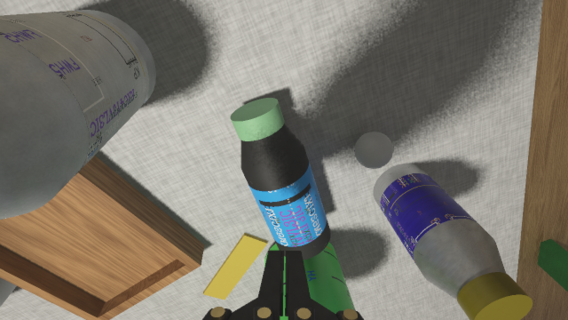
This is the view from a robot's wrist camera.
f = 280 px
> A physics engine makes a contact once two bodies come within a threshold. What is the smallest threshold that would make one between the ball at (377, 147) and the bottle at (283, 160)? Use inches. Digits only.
1.3
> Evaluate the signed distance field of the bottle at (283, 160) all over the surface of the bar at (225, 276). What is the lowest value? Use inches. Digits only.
0.8
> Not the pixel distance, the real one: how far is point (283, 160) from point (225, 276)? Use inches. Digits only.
6.0
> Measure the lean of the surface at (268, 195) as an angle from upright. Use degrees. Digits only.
65
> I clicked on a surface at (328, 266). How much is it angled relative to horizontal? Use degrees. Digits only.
89
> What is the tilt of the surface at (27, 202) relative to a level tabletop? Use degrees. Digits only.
61
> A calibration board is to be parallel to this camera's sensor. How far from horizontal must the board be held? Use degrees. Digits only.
30
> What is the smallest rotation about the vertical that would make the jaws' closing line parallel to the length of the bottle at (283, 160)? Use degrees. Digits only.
72
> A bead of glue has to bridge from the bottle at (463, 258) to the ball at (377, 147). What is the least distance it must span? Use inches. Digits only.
0.8
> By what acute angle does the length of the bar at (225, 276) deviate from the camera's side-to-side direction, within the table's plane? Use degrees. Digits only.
58
